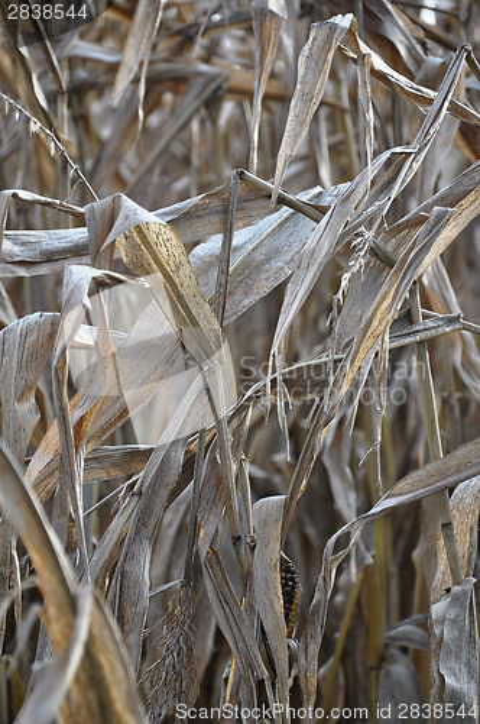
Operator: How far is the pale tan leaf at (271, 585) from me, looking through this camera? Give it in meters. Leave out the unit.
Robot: 1.41
